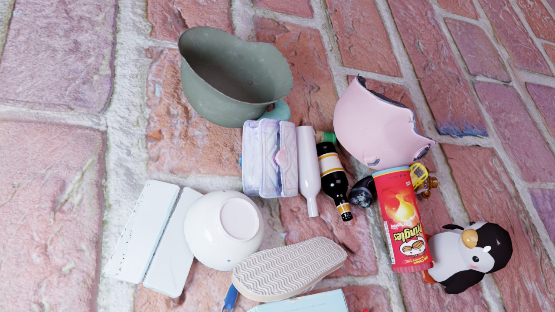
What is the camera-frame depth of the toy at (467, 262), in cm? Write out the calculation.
Opposite edges: (429, 250), (512, 250)
Physical span parallel to the image plane ≈ 17.7 cm
Apparent span = 512 - 429 = 83 px
Focal length ≈ 400 px
Depth = focal length · physical span / apparent span = 400 · 17.7 / 83 = 85.3 cm
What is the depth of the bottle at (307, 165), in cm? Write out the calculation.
Opposite edges: (307, 125), (311, 217)
Physical span parallel to the image plane ≈ 20.1 cm
Apparent span = √((311 - 307)² + (217 - 125)²) = 92 px
Depth = focal length · physical span / apparent span = 400 · 20.1 / 92 = 87.4 cm
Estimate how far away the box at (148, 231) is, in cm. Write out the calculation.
Opposite edges: (176, 185), (144, 286)
Physical span parallel to the image plane ≈ 19.0 cm
Apparent span = √((176 - 144)² + (286 - 185)²) = 106 px
Depth = focal length · physical span / apparent span = 400 · 19.0 / 106 = 71.7 cm
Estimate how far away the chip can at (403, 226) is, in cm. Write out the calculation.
Opposite edges: (392, 167), (414, 272)
Physical span parallel to the image plane ≈ 22.9 cm
Apparent span = √((414 - 392)² + (272 - 167)²) = 107 px
Depth = focal length · physical span / apparent span = 400 · 22.9 / 107 = 85.6 cm
